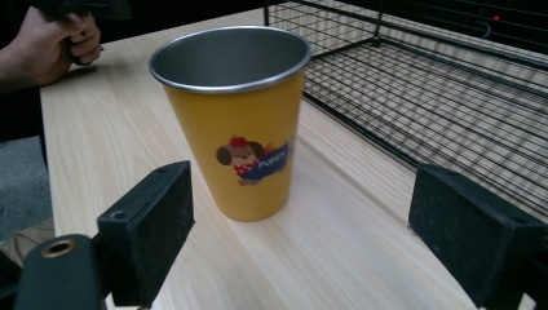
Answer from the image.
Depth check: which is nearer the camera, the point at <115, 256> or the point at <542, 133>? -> point at <115, 256>
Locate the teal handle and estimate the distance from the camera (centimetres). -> teal handle not visible
